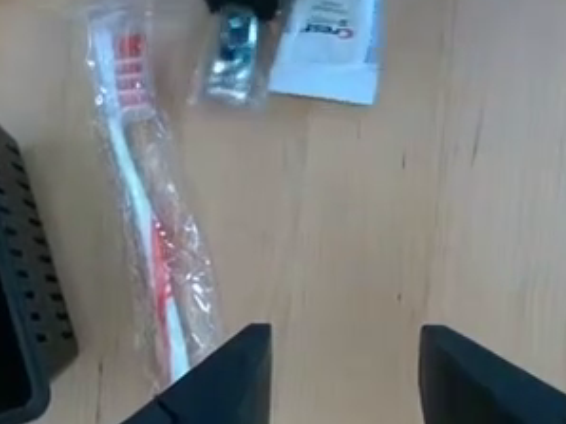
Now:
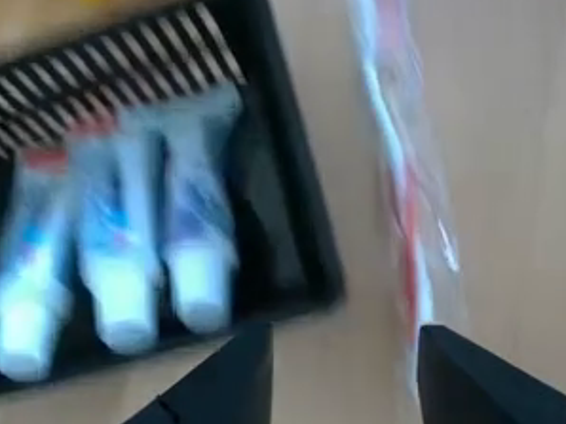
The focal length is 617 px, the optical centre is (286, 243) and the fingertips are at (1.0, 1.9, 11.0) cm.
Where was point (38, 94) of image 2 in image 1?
out of view
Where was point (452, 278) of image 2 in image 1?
[210, 332]
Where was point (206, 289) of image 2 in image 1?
out of view
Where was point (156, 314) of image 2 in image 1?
out of view
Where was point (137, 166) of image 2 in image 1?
out of view
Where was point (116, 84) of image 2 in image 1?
out of view
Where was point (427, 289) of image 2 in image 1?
[181, 351]
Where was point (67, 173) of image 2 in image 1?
out of view
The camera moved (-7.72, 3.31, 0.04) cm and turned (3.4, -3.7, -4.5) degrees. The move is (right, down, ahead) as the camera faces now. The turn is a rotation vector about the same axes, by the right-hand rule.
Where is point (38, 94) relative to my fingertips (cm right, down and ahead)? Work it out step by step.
Same point in image 1: out of view, so can't triangulate
Depth ≈ 22.4 cm
Right of the camera = (x - centre x) · depth / focal length = (38 - 286) · 22.4 / 617 = -9.0 cm
Down from the camera = (y - centre y) · depth / focal length = (94 - 243) · 22.4 / 617 = -5.4 cm
Offset = (right, down, depth) - fingertips = (-9.0, -5.4, 22.4) - (1.0, 1.9, 11.0) = (-10.0, -7.3, 11.4) cm
Between the fingers? no
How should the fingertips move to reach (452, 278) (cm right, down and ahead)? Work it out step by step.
Same point in image 1: (210, 332)
Lens distortion: small
Corrected for the turn = (210, 332) rotated by (-3.4, 3.7, 4.5) degrees = (241, 364)
Disparity in x = 241 - 452 = -211 px
Pixels from centre = 241 - 286 = -45 px
Depth = (focal length · move right - pixels from centre · move ahead) / disparity = (617 · (-7.72) - (-45) · 0.04) / (-211) = (-4763.24 - (-1.8)) / (-211) = -4761.44 / (-211) = 22.6 cm
Right of the camera = (x - centre x) · depth / focal length = (452 - 286) · 22.6 / 617 = 6.1 cm
Down from the camera = (y - centre y) · depth / focal length = (278 - 243) · 22.6 / 617 = 1.3 cm
Offset = (right, down, depth) - fingertips = (6.1, 1.3, 22.6) - (1.0, 1.9, 11.0) = (5.1, -0.6, 11.6) cm
Between the fingers? no
